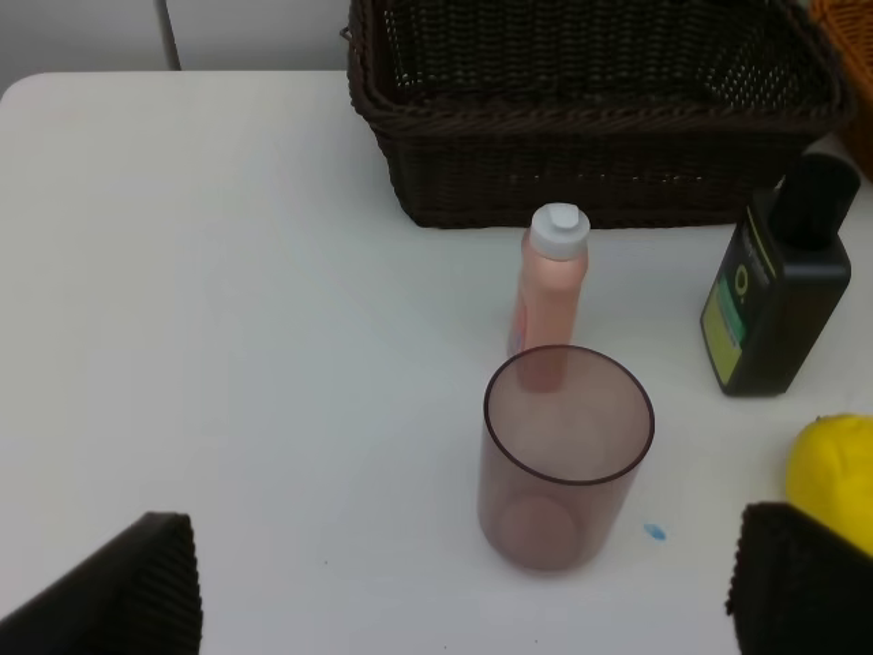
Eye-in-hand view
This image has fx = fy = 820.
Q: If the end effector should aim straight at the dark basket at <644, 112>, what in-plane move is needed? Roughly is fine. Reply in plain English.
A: 11 centimeters right and 1 centimeter up should do it.
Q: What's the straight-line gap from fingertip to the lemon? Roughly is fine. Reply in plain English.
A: 31 centimeters away.
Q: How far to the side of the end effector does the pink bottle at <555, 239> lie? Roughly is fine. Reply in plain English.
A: My estimate is 5 centimeters right.
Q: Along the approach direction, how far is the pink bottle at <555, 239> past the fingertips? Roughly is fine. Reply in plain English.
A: Looks like 27 centimeters.
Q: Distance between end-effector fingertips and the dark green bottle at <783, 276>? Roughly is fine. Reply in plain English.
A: 31 centimeters in a straight line.
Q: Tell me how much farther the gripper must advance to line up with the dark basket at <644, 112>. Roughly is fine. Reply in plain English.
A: The dark basket at <644, 112>: 38 centimeters.
